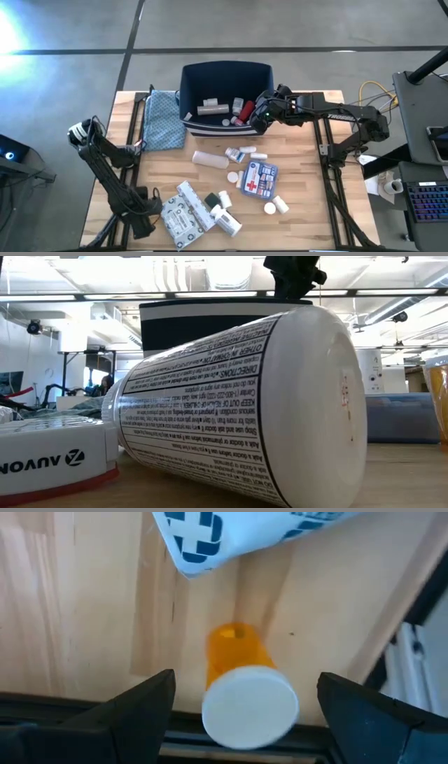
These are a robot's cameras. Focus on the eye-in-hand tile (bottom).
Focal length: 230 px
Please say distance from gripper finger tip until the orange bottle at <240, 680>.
The orange bottle at <240, 680> is 0.6 centimetres away.

